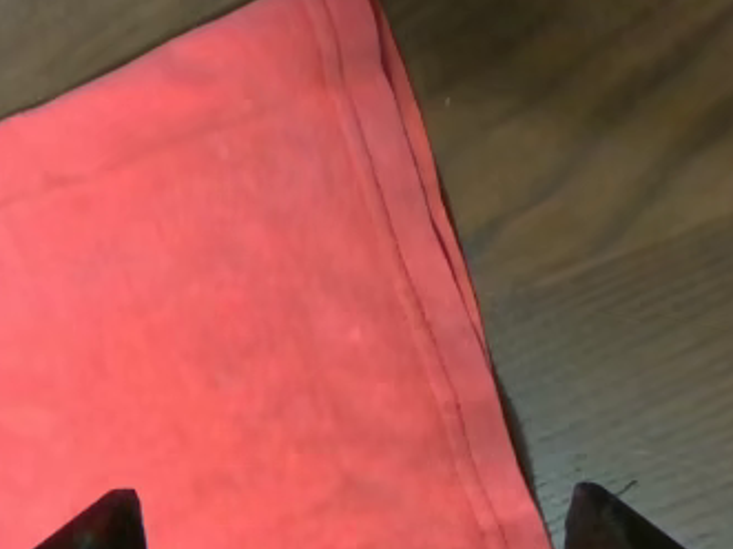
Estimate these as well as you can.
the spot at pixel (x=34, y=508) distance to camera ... 24.7 centimetres.
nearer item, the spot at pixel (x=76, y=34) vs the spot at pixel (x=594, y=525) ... The spot at pixel (x=594, y=525).
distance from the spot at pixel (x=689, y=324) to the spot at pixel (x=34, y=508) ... 22.2 centimetres.
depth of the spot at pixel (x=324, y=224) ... 22.0 centimetres.
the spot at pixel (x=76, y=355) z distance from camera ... 24.0 centimetres.
